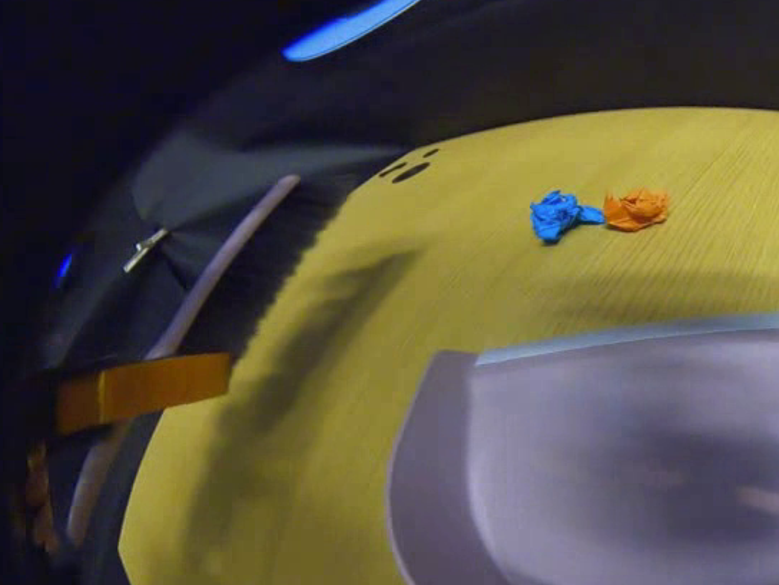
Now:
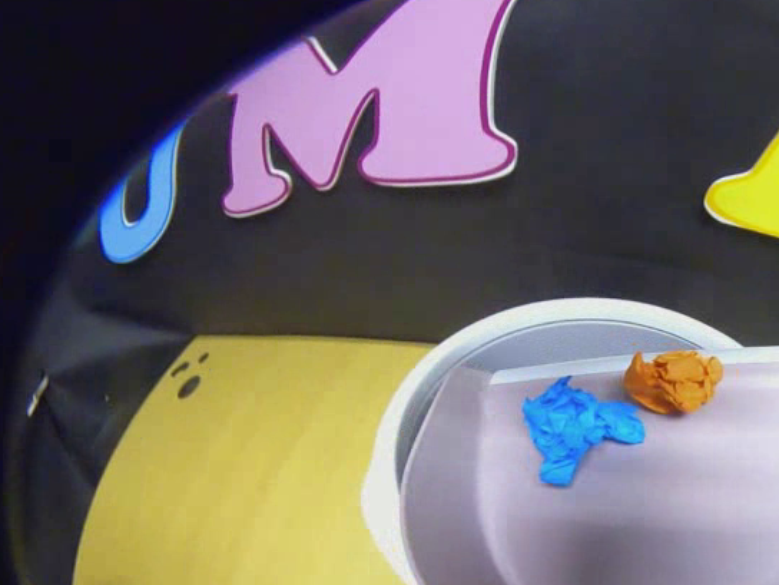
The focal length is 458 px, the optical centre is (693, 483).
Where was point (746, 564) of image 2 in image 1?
moved
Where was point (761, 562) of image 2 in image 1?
moved
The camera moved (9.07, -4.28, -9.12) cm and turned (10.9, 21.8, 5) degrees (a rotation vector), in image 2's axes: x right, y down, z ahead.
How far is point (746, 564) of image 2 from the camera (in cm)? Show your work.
In image 1: it moved, so can't triangulate
Depth ≈ 15.8 cm
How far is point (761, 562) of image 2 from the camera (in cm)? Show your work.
In image 1: it moved, so can't triangulate
Depth ≈ 15.8 cm
